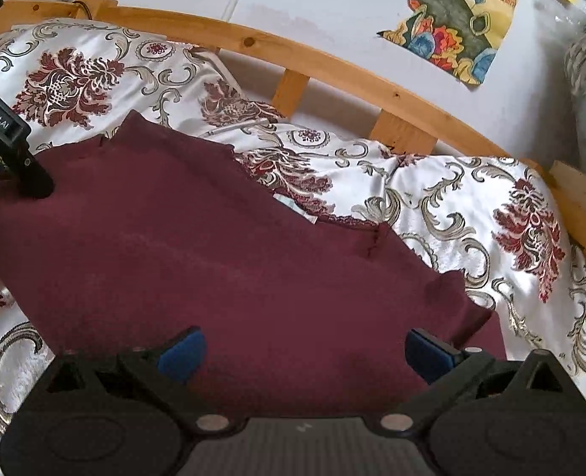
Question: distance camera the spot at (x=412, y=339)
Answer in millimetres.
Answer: 112 mm

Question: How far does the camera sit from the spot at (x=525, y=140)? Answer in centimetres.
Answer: 53.3 cm

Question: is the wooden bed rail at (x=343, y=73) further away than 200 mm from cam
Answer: yes

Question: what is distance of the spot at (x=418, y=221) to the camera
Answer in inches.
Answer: 13.9 in

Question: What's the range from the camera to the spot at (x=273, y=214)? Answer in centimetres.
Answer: 29.4 cm

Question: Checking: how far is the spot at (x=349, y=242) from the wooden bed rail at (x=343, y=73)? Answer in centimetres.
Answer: 36.0 cm

